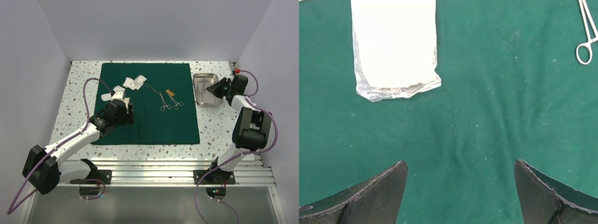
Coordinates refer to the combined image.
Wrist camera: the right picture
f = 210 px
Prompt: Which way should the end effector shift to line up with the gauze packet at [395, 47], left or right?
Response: Left

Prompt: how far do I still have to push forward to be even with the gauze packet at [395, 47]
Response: 5.2 in

